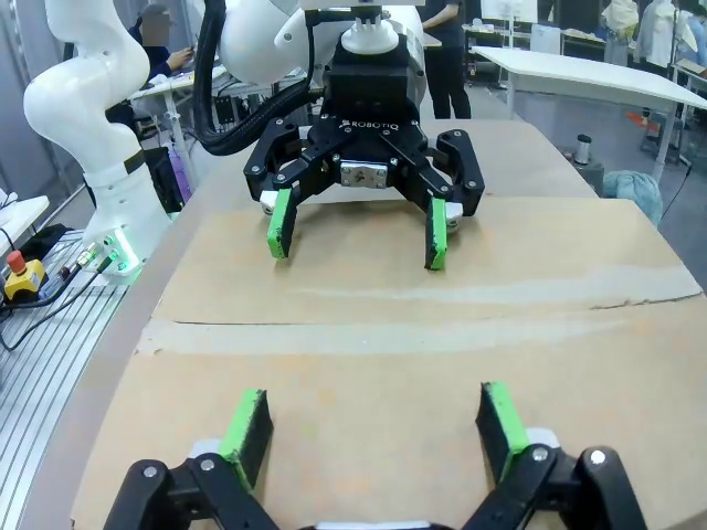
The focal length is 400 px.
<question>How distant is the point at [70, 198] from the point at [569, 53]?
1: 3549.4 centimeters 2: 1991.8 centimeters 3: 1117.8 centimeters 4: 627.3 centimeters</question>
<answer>4: 627.3 centimeters</answer>
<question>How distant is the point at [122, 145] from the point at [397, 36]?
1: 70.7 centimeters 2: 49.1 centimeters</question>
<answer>2: 49.1 centimeters</answer>
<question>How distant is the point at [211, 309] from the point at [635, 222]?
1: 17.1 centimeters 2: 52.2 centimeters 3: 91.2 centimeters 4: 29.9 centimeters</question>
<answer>4: 29.9 centimeters</answer>
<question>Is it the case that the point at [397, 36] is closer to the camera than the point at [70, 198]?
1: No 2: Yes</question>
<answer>2: Yes</answer>
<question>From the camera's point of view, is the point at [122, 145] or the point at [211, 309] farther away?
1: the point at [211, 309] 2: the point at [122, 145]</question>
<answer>2: the point at [122, 145]</answer>
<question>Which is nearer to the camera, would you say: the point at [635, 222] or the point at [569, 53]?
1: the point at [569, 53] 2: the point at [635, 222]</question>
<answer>2: the point at [635, 222]</answer>
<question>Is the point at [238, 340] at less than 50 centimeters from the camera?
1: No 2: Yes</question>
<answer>2: Yes</answer>
